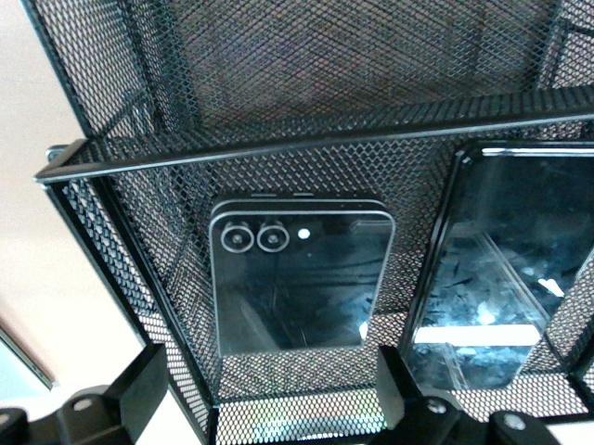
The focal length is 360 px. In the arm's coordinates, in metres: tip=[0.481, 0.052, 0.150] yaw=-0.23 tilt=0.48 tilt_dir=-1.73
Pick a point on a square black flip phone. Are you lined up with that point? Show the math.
Square black flip phone: pixel (300, 261)
Going straight down, the gripper lands at: (275, 335)
Gap right in the picture: about 0.012 m
Gap up in the picture: about 0.046 m
Picture right, in the arm's axes = (cos(yaw), sin(yaw)) = (cos(-0.23), sin(-0.23)) = (0.974, -0.228)
Picture up, in the arm's axes = (-sin(yaw), cos(yaw)) = (0.228, 0.974)
Move = gap right * picture right + gap up * picture up = 0.012 * (0.974, -0.228) + 0.046 * (0.228, 0.974) = (0.022, 0.042) m
Target = tip + move = (0.481, 0.052) + (0.022, 0.042) = (0.503, 0.094) m
Distance to move = sqrt(0.022^2 + 0.042^2) = 0.047 m
Lined up (within 0.02 m)? 0.047 >= 0.02, so no
